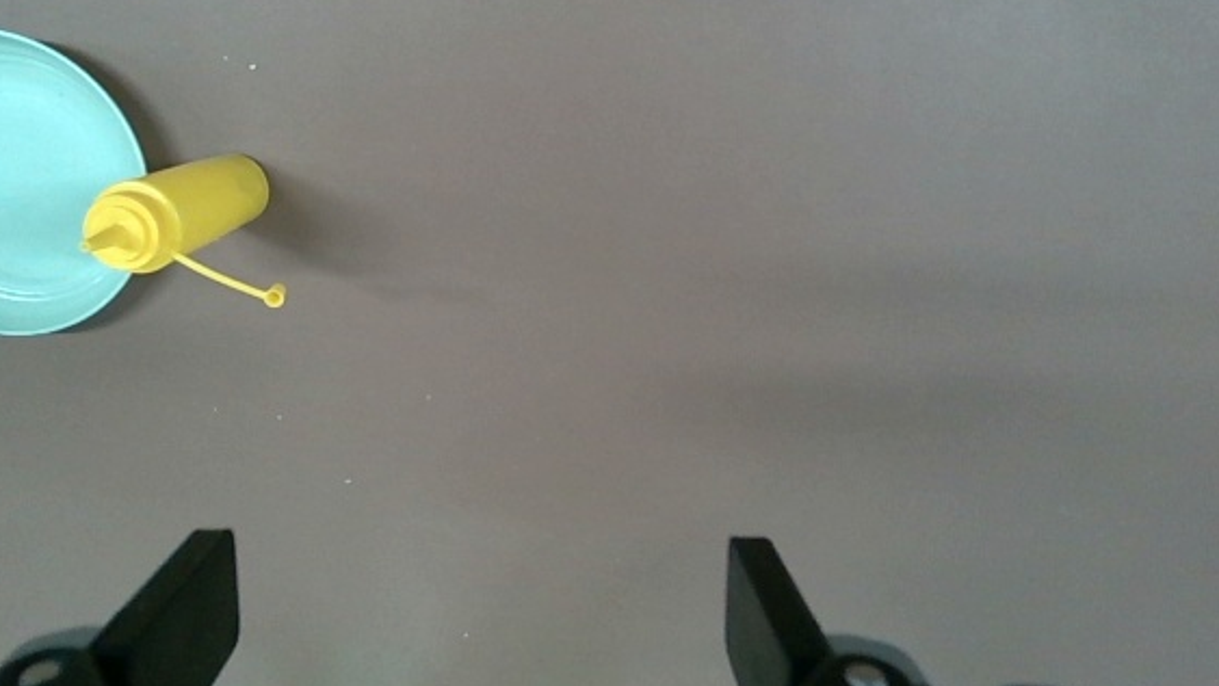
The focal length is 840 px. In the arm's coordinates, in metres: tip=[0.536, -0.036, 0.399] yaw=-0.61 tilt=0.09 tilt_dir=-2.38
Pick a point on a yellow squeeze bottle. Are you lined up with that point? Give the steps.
Yellow squeeze bottle: at (146, 223)
Where the gripper would land: (532, 218)
Offset right in the picture ≈ -0.187 m
Offset up in the picture ≈ 0.023 m
Picture right, in the arm's axes = (cos(yaw), sin(yaw)) = (cos(-0.61), sin(-0.61)) = (0.820, -0.573)
Picture up, in the arm's axes = (-sin(yaw), cos(yaw)) = (0.573, 0.820)
Move = offset right × picture right + offset up × picture up = -0.187 × (0.820, -0.573) + 0.023 × (0.573, 0.820) = (-0.140, 0.126) m
Goal = tip + move = (0.536, -0.036) + (-0.140, 0.126) = (0.396, 0.090) m
Length of the move = √((-0.140)² + 0.126²) = 0.188 m
Lined up (within 0.02 m)? 0.188 ≥ 0.02, so no
